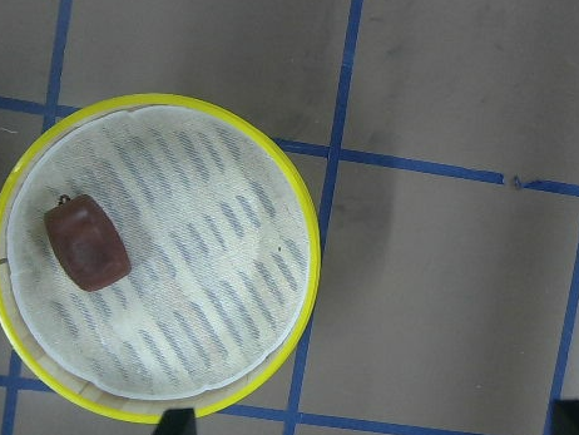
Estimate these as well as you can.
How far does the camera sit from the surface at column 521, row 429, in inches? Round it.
about 21 in

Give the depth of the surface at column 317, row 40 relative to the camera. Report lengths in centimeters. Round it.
about 49 cm

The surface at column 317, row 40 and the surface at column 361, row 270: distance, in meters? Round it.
about 0.20 m

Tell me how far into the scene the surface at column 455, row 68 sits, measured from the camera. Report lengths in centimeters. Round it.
about 49 cm

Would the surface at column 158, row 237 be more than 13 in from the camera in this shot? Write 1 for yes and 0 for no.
1

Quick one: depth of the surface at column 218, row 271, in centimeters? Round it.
about 43 cm

